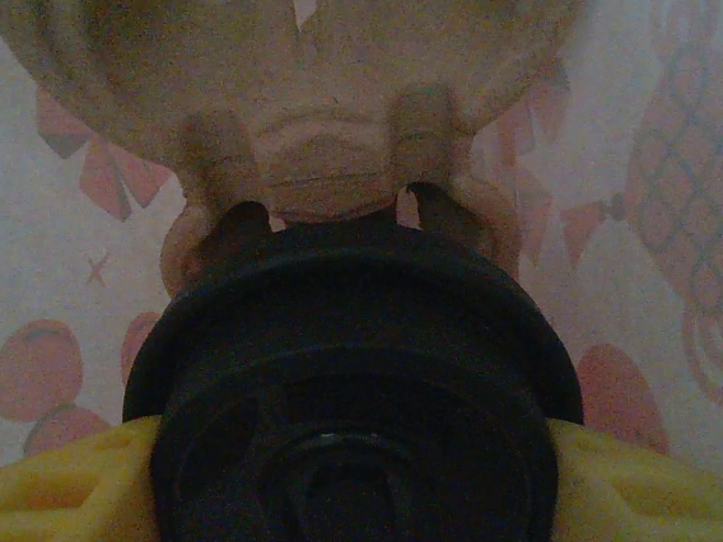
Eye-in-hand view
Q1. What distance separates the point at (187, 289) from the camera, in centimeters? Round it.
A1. 8

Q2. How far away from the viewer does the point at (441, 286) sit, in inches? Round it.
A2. 3

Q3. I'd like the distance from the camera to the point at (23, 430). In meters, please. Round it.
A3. 0.24

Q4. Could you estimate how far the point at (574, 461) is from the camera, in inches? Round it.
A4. 3

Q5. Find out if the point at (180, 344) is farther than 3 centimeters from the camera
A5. yes

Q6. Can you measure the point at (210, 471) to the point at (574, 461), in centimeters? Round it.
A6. 6

